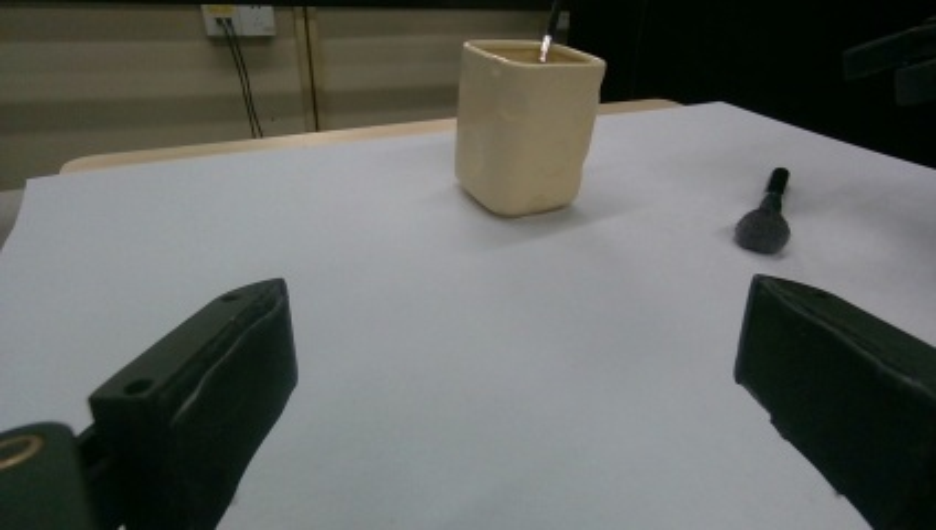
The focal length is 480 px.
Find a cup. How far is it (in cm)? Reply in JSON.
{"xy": [528, 100], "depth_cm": 29.8}
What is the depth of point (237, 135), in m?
1.385
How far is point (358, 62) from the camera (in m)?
1.493
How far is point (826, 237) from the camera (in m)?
0.367
